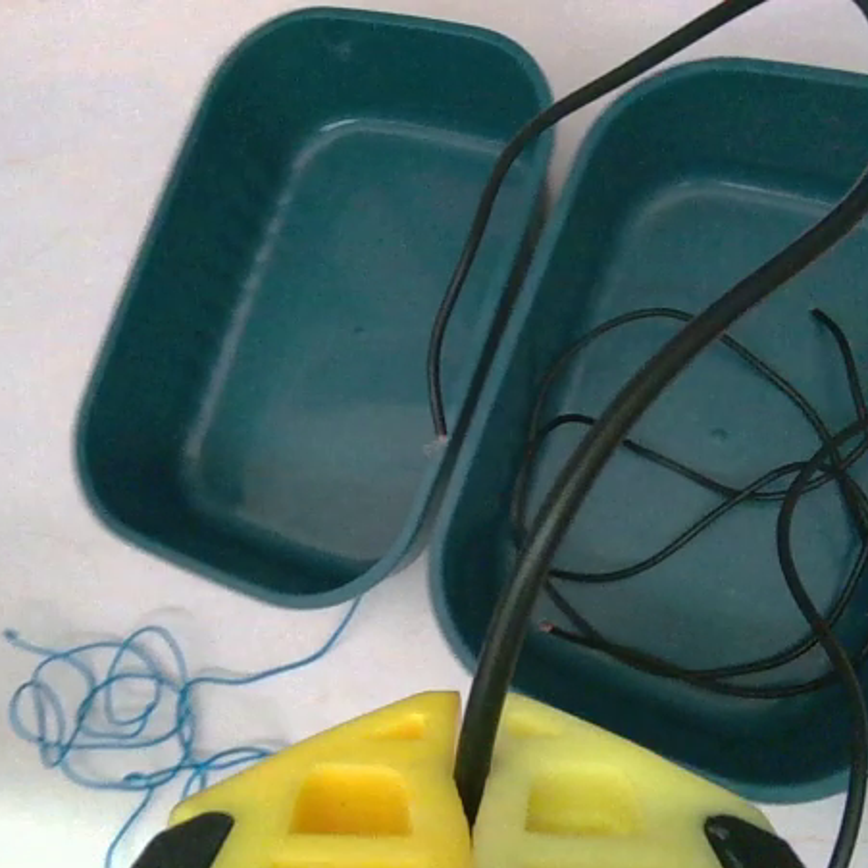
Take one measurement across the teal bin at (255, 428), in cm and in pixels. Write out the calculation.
Physical size: about 13.0 cm
Edge pixels: (147, 235), (427, 333)
Apparent size = sqrt((427 - 147)^2 + (333 - 235)^2) = 297 px
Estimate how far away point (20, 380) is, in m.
0.418
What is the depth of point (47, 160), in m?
0.440
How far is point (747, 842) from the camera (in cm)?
6.0
